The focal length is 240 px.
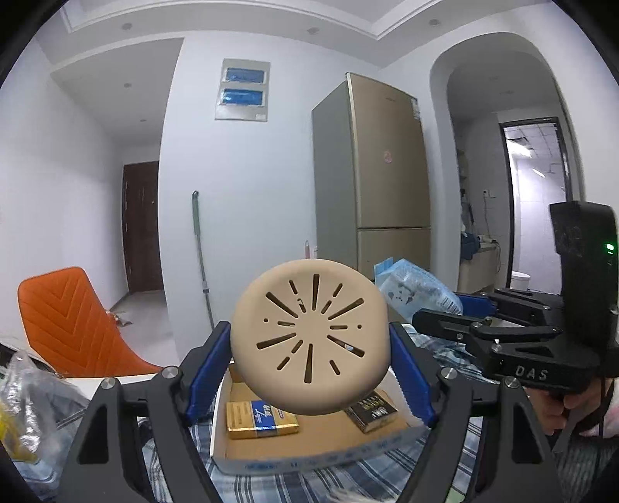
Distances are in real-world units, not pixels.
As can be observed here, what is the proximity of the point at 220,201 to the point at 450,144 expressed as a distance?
5.385 feet

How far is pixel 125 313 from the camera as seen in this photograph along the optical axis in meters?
2.37

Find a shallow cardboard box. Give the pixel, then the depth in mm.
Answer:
[310, 437], 233 mm

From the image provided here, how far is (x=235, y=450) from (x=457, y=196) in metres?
1.86

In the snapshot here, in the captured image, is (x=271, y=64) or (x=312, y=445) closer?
(x=312, y=445)

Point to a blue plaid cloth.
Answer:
(348, 480)

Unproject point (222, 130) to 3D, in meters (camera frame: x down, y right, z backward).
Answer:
(-0.771, -0.517, -1.192)

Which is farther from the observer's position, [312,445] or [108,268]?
[108,268]

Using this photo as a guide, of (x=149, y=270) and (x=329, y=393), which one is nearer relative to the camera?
(x=329, y=393)

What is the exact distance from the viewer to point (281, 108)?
51.36 inches

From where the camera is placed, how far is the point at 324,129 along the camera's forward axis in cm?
124.1

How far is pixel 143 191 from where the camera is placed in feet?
10.14

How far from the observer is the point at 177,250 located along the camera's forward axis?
1181mm

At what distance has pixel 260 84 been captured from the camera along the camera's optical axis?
47.87 inches

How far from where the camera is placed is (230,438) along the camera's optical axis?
0.22 metres

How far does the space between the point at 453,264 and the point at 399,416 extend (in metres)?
1.56

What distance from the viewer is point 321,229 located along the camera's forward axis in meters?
1.43

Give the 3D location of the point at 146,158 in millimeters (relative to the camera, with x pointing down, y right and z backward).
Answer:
(-1715, -2742, -3010)

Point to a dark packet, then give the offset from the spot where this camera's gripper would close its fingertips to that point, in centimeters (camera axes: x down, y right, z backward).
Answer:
(371, 412), offset (15.8, 7.9, -12.0)

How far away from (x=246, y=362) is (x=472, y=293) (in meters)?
2.16
